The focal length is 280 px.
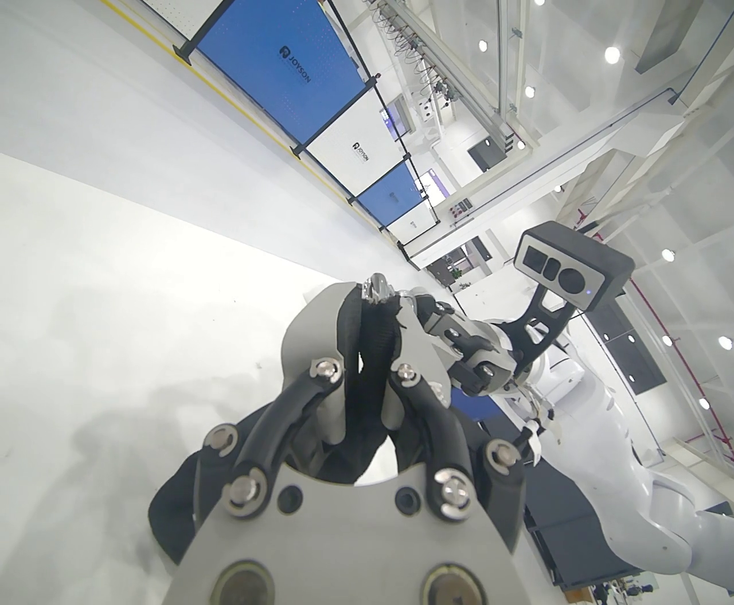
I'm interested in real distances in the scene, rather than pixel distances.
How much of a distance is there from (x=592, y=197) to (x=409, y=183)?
3.754 meters

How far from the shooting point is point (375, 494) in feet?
0.195

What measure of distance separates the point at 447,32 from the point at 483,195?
3144 mm

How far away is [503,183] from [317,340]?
5.394 metres

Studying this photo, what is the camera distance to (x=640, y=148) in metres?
2.951

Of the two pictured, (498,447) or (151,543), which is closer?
(498,447)

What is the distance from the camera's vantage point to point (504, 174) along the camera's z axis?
439.9cm

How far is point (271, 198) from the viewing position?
81.61 inches

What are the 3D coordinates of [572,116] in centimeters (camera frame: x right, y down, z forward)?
(313.3, -270.4, 359.9)

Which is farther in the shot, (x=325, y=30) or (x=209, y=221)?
(x=325, y=30)

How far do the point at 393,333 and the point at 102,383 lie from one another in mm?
190

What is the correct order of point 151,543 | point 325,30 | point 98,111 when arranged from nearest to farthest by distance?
1. point 151,543
2. point 98,111
3. point 325,30

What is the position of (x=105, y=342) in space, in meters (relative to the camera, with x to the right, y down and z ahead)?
(-0.170, 0.024, 0.182)

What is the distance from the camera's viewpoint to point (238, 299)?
32.0 cm

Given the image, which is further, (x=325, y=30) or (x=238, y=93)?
(x=238, y=93)

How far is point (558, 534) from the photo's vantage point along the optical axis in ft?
9.858

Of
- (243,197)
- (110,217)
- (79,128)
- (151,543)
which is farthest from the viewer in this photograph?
(243,197)

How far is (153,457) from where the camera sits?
17.1cm

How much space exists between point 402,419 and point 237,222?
5.529ft

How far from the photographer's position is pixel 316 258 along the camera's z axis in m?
2.257

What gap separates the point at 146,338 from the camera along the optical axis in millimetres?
208

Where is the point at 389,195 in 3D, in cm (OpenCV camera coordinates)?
(63.6, -187.8, 453.5)

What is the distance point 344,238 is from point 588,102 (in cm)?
397.1
